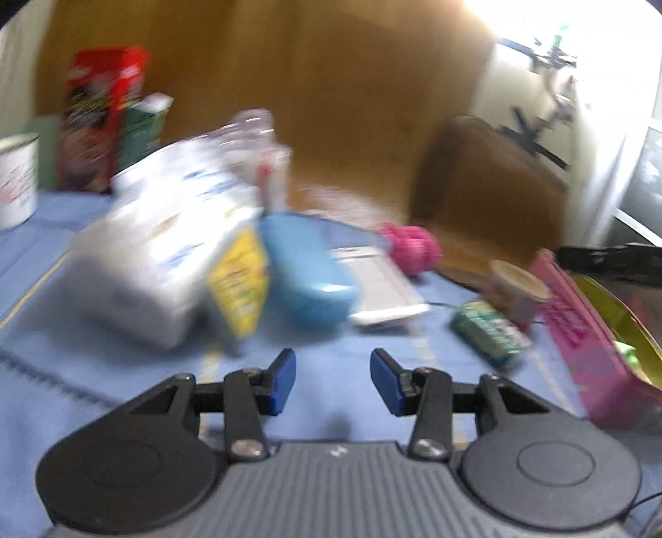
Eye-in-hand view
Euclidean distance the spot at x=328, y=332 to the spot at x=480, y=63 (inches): 19.7
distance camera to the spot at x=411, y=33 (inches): 13.5
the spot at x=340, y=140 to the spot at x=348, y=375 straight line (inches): 14.6
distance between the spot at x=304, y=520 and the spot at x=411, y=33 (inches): 20.9
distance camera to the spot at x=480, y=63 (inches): 14.9
